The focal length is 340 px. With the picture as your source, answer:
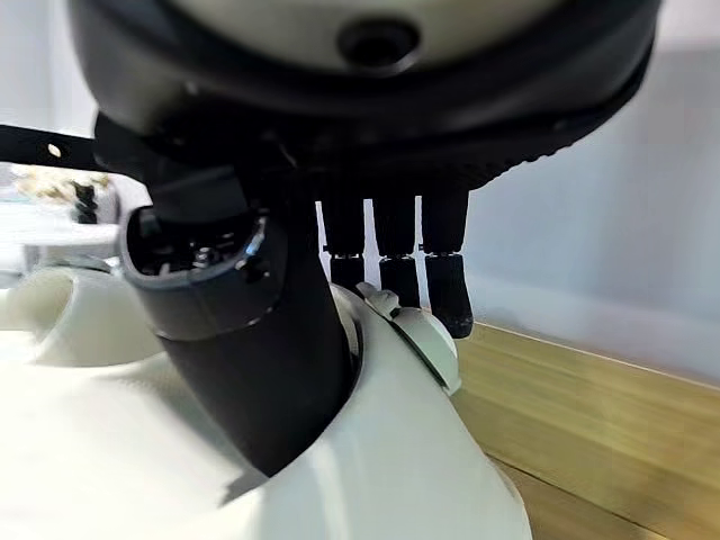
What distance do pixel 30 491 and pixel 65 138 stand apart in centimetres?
24.3

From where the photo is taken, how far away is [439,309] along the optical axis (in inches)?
5.12

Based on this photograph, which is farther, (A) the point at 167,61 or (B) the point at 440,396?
(B) the point at 440,396

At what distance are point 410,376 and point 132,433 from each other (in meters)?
0.076

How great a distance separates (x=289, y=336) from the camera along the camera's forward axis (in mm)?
64

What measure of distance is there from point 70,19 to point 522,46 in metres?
0.062

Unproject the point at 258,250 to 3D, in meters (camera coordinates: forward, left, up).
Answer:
(0.057, 0.017, 0.005)

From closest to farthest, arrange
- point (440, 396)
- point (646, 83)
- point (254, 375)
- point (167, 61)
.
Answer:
point (167, 61)
point (254, 375)
point (440, 396)
point (646, 83)

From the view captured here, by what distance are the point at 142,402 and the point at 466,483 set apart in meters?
0.094

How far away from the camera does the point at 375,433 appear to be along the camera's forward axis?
0.225 feet

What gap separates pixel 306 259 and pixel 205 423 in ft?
0.204

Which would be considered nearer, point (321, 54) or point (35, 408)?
point (321, 54)

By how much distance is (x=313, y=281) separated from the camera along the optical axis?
6.8 cm

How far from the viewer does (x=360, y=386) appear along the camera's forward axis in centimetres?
7.3

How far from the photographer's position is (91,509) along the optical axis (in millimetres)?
72

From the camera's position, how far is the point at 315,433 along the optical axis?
0.070 metres

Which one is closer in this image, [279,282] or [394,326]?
[279,282]

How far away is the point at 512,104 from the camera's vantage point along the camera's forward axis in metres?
0.049

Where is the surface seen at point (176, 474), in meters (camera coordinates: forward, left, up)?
(0.082, 0.044, -0.047)

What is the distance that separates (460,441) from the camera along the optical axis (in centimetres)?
8.8

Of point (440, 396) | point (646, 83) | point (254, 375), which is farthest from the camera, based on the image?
point (646, 83)

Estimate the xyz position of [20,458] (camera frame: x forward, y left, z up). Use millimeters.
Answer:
(77, 79, -41)
